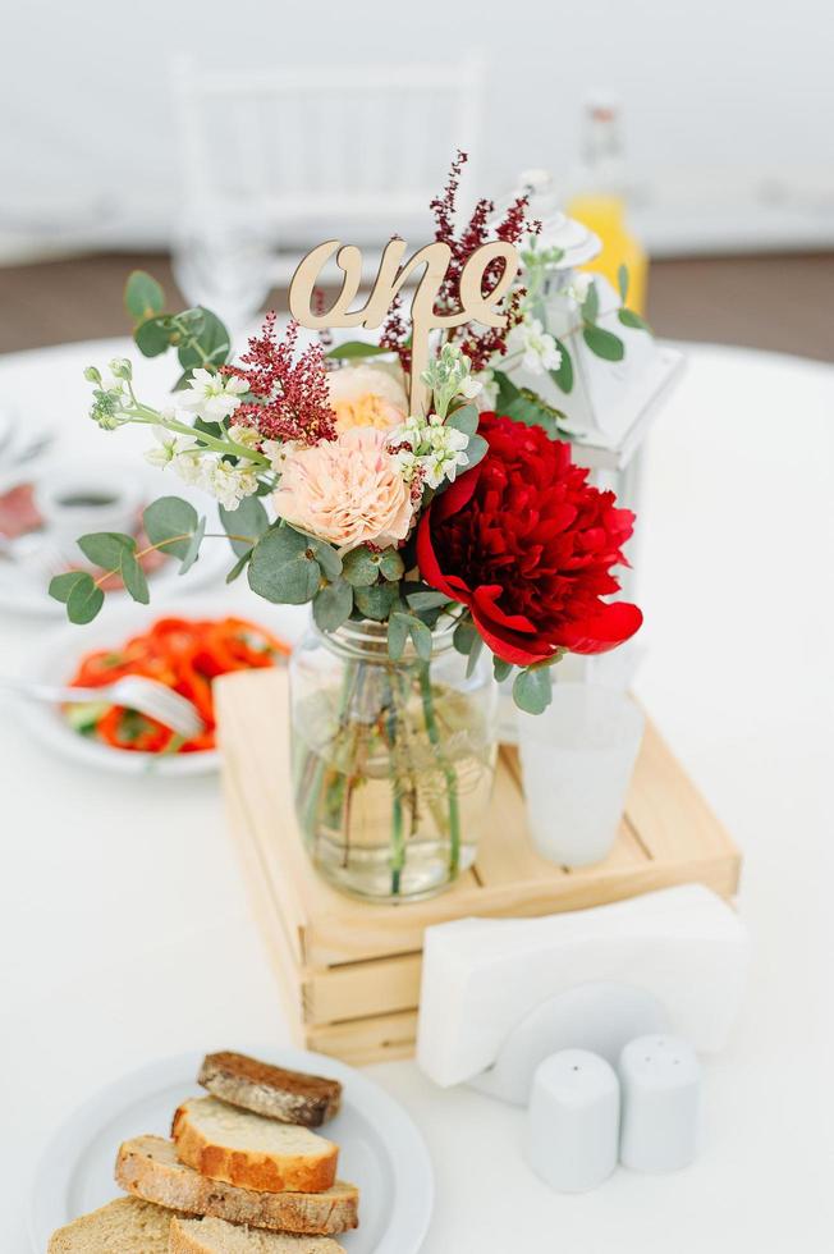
Is the glass mason jar less than 250 centimeters away from where the picture was taken?
yes
Distance of the salad plate at pixel (113, 636) relative to the white lantern at pixel (596, 380)? Report lengths in centimeters.
42.6 centimeters
is the wooden crate closer than 90 centimeters to the camera
no
Give me the range from the camera to the white lantern. Report lengths in centimeters.
118.8 centimeters
Checking: how far is the salad plate at pixel (113, 636) from my camera right now? Report lengths in centimeters.
146.2 centimeters
What's the distance from my viewpoint to the floral bouquet? Report lengths in centimeters.
98.5 centimeters
please estimate depth for the white napkin holder
Report lengths in centimeters.
111.3 centimeters
What distance is there between the floral bouquet at pixel (383, 547) and the wooden crate at pixel (380, 939)? Report lengths in centimeters.
23.8 centimeters
